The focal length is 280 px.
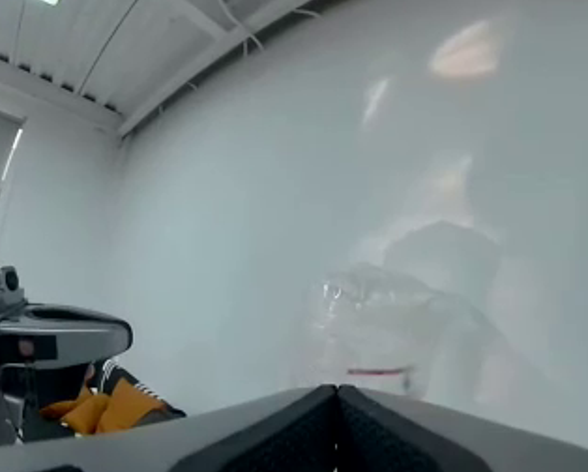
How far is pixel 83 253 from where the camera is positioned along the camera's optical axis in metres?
2.456

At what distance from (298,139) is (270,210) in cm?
31.0

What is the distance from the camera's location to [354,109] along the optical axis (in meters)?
0.981

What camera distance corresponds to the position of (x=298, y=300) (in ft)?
3.016

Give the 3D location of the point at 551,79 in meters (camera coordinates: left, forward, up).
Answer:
(-0.695, 0.546, 0.461)

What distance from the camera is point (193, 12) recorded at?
138.9 cm

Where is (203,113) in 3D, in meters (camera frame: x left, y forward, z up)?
(0.615, 1.822, 0.811)

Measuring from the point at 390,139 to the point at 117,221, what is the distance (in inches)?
96.74

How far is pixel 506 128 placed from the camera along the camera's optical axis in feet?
2.012

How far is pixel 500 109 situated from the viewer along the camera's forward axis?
63.2cm

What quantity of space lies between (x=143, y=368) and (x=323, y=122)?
1.643 metres

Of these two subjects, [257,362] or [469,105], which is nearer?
[469,105]

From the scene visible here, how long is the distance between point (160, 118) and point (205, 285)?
1.875m

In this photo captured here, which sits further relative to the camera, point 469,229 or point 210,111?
point 210,111

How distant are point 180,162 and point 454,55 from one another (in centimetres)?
164.0

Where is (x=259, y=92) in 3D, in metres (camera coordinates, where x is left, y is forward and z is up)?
(0.196, 1.434, 0.752)

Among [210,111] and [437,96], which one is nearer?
[437,96]

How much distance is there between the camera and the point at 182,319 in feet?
4.424

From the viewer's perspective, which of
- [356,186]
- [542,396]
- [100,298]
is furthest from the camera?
[100,298]

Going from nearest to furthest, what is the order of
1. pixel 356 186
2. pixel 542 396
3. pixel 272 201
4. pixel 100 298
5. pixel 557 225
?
pixel 542 396
pixel 557 225
pixel 356 186
pixel 272 201
pixel 100 298

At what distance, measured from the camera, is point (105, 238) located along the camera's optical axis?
256.5cm

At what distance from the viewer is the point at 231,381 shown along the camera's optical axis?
1028 millimetres

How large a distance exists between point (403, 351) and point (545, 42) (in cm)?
99.3
